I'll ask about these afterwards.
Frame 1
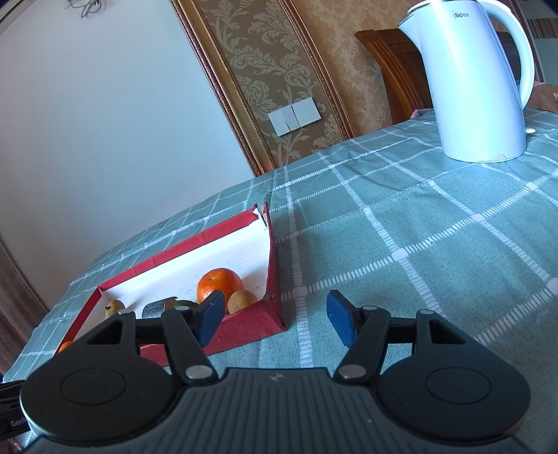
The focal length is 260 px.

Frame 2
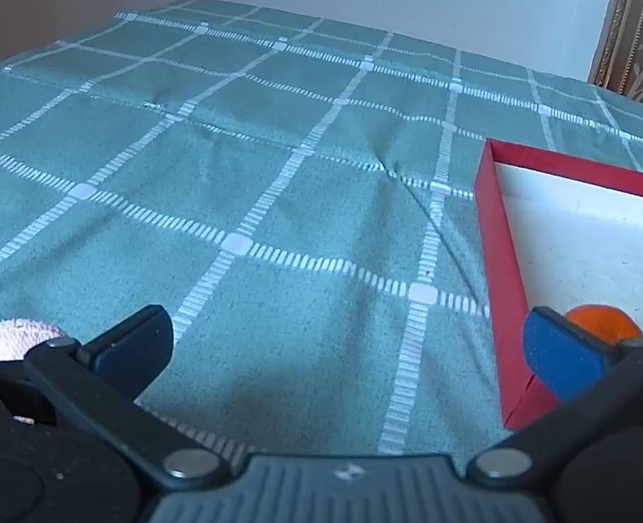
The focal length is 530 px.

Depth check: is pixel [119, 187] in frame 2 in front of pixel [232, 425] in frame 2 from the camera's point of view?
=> No.
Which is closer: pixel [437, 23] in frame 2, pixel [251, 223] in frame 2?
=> Pixel [251, 223] in frame 2.
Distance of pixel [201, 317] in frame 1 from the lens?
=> About 96mm.
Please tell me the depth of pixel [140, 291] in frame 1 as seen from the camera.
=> About 352mm.
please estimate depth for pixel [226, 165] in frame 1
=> About 901mm.
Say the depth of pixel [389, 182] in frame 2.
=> About 317mm.
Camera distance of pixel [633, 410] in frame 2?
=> About 79mm.
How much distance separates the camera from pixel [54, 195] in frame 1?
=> About 792mm.
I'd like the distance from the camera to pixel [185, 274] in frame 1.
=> About 340mm.
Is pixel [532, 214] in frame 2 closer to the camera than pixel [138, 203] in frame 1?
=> Yes.
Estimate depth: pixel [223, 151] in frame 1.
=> About 879mm.
